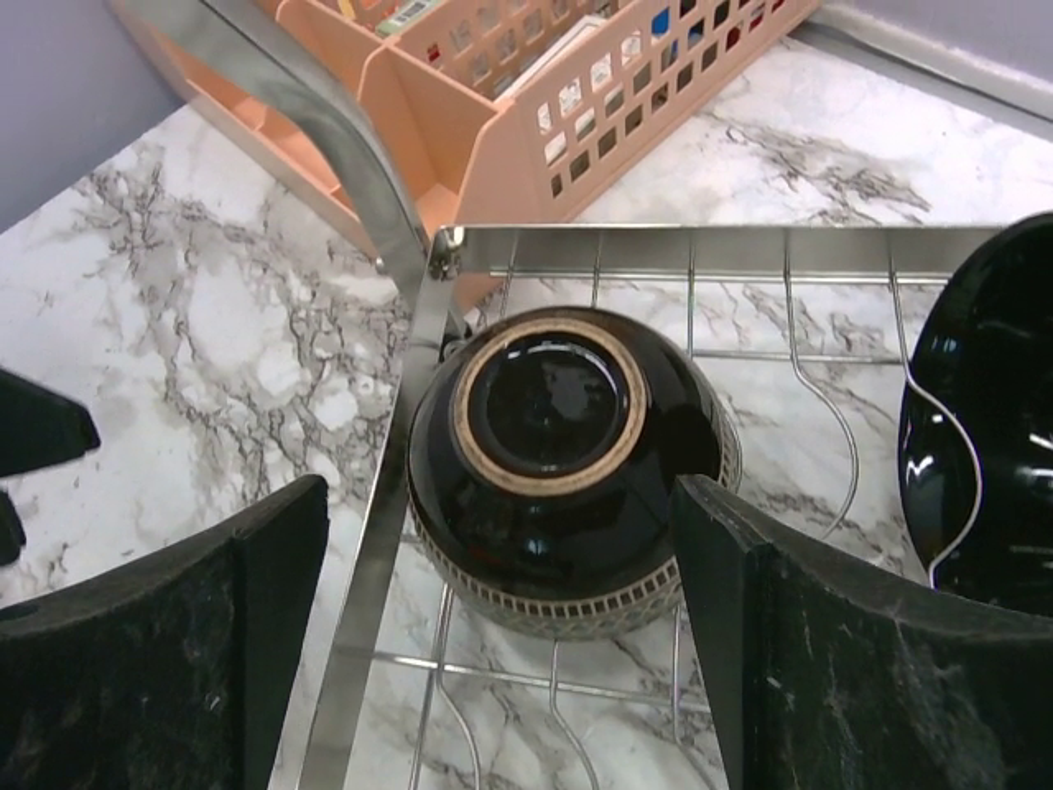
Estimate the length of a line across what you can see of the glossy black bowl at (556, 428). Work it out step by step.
Actual size ≈ 9.9 cm
Edges: (488, 616), (640, 325)
Size in the image = √((640 - 488)² + (616 - 325)²) = 328 px
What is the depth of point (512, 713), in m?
0.24
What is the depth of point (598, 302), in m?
0.32
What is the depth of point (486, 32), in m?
0.34
